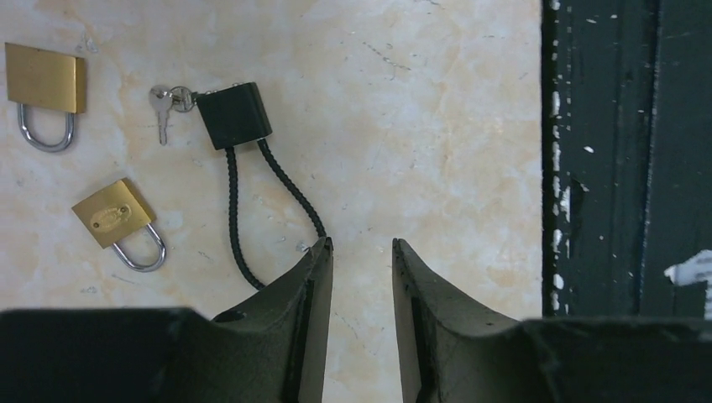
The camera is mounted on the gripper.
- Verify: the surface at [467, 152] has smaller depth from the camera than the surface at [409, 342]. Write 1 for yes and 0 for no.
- 0
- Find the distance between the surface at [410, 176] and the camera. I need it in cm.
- Approximately 23.6 centimetres.
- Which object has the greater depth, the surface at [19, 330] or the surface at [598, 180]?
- The surface at [598, 180].
